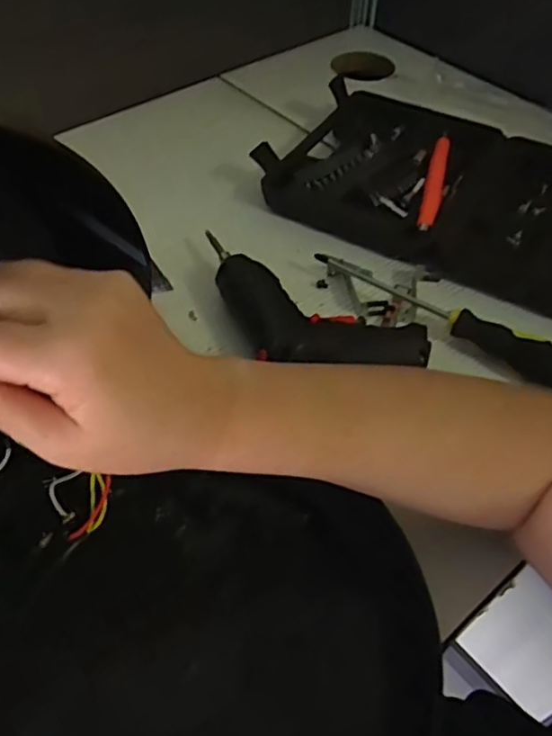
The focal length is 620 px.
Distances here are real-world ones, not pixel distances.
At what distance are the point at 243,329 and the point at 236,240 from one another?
12.9cm

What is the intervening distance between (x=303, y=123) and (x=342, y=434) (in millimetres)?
509

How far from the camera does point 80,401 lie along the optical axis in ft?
0.733

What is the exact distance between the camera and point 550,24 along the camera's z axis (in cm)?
74.9

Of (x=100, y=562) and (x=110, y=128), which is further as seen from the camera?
(x=110, y=128)

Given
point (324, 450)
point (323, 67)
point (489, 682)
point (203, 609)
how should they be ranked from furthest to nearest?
point (489, 682), point (323, 67), point (203, 609), point (324, 450)

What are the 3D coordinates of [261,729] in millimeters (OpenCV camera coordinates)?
(-7, 177, 306)

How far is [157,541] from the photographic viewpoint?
1.188ft

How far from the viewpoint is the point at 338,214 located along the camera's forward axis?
22.16 inches

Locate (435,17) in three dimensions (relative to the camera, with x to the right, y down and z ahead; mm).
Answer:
(225, -494, 872)

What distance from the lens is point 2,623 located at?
0.317 meters

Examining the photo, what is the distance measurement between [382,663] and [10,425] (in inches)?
8.40

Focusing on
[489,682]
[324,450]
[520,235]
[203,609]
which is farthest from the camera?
[489,682]

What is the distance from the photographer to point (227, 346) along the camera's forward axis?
464 mm

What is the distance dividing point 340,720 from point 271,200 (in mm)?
425

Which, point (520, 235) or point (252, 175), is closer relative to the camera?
point (520, 235)

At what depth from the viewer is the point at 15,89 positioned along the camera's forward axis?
0.747m

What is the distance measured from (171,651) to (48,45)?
69.8 centimetres

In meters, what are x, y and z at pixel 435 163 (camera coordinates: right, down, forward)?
(0.154, -0.198, 0.601)

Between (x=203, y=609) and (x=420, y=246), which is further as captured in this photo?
(x=420, y=246)

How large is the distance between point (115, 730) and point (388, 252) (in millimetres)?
403

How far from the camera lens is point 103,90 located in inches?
31.46

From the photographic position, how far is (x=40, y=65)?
744 mm
